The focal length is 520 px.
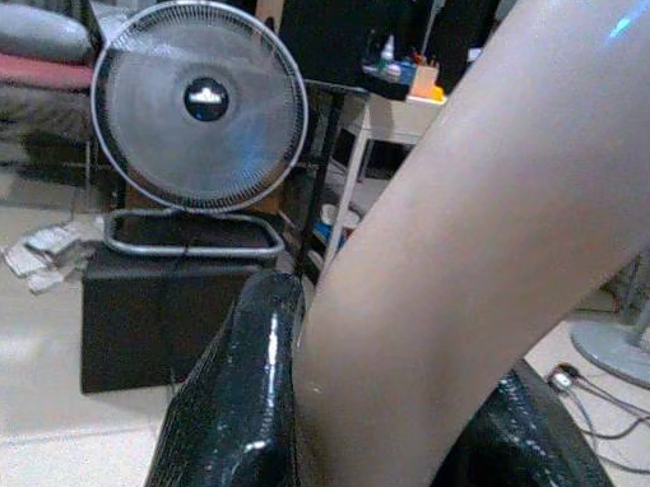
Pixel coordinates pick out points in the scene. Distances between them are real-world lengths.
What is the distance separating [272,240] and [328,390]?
3.568 feet

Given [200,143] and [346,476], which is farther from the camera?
[200,143]

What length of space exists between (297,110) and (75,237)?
70.5cm

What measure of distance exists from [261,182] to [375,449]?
0.993m

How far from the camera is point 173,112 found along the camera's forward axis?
3.181 ft

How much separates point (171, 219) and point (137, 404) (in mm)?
389

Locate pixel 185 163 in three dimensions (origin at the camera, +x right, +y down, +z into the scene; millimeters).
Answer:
(-270, -154, 988)

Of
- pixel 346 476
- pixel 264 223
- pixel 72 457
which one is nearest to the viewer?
pixel 346 476

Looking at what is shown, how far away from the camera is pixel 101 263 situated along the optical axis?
36.98 inches

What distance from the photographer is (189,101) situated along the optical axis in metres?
0.968

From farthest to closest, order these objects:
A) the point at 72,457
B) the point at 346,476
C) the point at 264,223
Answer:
the point at 264,223
the point at 72,457
the point at 346,476

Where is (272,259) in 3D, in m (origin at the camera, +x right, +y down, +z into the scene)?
(-0.114, 0.034, 1.101)

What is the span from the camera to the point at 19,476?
0.819 metres

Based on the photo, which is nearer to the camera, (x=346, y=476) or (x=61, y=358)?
(x=346, y=476)

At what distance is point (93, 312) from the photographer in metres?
0.929

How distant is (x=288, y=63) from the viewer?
103.3 cm

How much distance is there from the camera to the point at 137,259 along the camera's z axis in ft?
3.185

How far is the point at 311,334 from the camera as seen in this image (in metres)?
0.063

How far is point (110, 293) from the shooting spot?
92.6 cm

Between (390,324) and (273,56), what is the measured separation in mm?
1047

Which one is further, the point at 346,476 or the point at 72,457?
the point at 72,457

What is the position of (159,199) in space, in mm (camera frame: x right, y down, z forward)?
(-319, -85, 985)

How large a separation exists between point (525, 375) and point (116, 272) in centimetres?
95.2
